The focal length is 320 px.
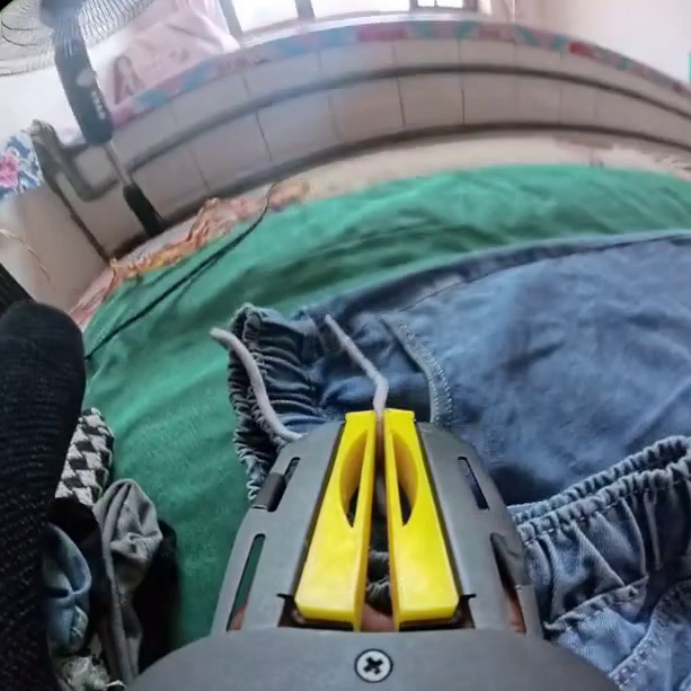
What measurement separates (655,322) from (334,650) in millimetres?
321

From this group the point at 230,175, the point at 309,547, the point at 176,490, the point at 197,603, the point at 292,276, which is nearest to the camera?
the point at 309,547

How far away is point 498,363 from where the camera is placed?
0.191 metres

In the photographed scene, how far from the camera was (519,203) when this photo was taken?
0.356 meters

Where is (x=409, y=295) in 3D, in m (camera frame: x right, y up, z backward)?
(0.054, 0.044, -0.271)

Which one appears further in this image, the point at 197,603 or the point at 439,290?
the point at 439,290

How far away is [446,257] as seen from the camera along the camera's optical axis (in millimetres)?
323

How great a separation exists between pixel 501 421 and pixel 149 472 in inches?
10.73

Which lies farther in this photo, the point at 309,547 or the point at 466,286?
the point at 466,286

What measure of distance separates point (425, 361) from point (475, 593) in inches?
6.45

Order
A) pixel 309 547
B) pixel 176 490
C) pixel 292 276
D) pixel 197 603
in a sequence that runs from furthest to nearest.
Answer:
pixel 292 276
pixel 176 490
pixel 197 603
pixel 309 547

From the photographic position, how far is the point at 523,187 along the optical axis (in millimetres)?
378

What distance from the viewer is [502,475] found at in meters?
0.147

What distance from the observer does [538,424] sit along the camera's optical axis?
164 mm

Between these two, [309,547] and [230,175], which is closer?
[309,547]

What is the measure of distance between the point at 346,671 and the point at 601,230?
0.466 metres

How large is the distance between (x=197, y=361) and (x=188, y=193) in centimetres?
92.2

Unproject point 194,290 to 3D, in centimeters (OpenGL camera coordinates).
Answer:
(-18.3, 7.3, -37.2)

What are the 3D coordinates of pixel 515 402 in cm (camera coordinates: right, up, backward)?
(10.4, -3.1, -17.4)

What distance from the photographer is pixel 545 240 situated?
293 millimetres

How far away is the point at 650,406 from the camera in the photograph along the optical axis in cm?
14.9

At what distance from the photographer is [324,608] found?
0.051m

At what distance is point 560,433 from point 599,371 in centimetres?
6.5
